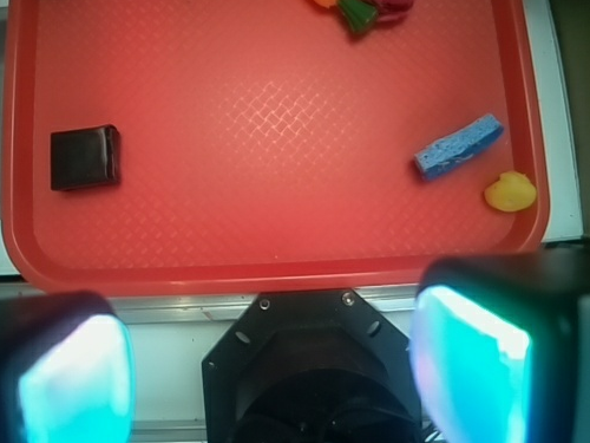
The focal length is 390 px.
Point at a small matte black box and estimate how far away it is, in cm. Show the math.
Location: (84, 157)
Edges: (51, 158), (118, 158)
Size in pixels = 118 - 51 = 67 px
Actual size ≈ 4.8 cm
Distance from the camera = focal length * actual size / size in pixels = 390 * 4.8 / 67 = 27.9 cm
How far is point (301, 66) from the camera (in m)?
0.293
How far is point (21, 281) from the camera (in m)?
0.285
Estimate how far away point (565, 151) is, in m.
0.294
